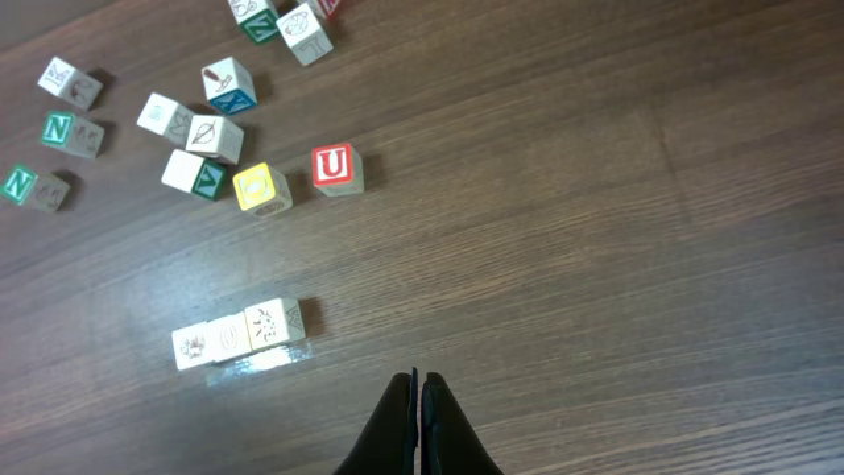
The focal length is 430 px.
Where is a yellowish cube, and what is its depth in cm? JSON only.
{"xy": [261, 189], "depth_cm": 32.1}
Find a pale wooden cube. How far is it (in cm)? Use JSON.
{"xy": [62, 81], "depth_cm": 37.8}
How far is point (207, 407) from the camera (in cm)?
33.1
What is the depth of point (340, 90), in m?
0.359
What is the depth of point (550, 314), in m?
0.298
